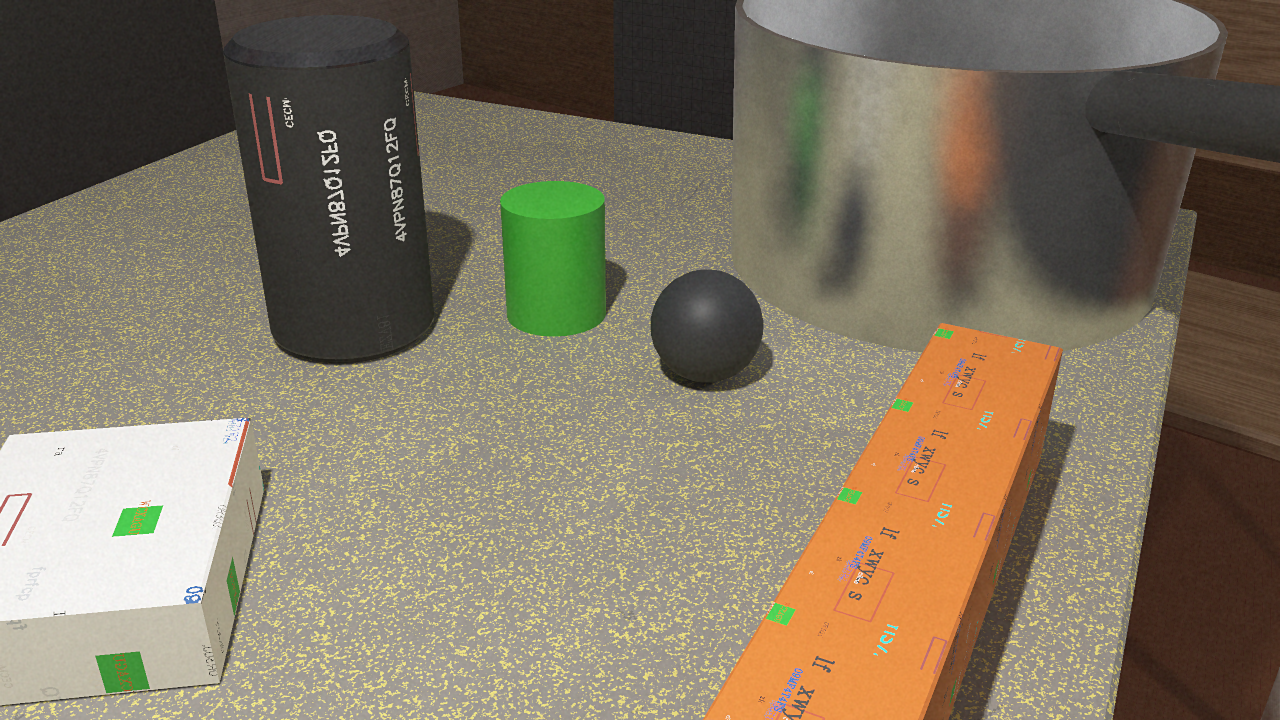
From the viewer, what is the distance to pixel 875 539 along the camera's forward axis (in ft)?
0.946

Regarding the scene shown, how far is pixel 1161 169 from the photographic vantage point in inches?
17.45

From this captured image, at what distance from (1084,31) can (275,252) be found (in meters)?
0.390

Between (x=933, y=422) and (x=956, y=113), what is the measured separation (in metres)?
0.136

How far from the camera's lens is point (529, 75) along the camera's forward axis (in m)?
3.979

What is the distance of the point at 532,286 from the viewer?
0.468 metres

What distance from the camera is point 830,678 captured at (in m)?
0.247

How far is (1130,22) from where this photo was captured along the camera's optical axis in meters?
0.536

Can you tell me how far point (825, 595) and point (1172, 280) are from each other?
0.338 metres

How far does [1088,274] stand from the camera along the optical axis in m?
0.452

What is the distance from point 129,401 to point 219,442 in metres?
0.099

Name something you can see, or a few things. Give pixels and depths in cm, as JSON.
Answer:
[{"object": "ball", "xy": [706, 325], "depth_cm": 41.7}, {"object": "cylinder", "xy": [554, 257], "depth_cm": 46.0}]

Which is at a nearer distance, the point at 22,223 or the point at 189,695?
the point at 189,695

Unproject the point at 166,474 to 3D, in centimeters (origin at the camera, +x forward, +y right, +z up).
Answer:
(33.8, -13.8, -3.3)

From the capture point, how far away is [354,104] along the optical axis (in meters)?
0.407

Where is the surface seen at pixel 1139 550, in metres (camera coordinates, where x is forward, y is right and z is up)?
(0.358, 0.154, -0.059)

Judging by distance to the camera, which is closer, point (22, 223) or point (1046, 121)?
point (1046, 121)

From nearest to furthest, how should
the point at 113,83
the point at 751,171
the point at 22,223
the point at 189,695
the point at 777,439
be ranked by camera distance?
1. the point at 189,695
2. the point at 777,439
3. the point at 751,171
4. the point at 22,223
5. the point at 113,83
